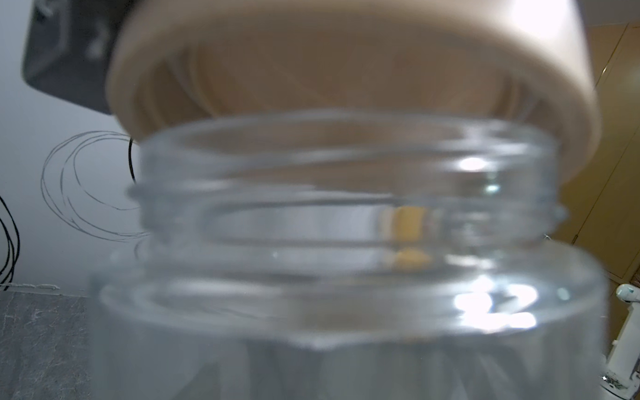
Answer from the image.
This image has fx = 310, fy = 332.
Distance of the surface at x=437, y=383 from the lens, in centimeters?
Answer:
I'd say 12.3 centimeters.
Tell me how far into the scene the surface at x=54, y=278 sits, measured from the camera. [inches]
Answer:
Around 24.0 inches.
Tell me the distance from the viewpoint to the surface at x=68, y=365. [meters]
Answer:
Maybe 0.453 meters.
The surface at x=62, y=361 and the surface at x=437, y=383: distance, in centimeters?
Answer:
It's about 54.5 centimeters.
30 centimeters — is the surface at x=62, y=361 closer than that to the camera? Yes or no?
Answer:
no
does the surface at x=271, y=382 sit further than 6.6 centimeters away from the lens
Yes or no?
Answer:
yes
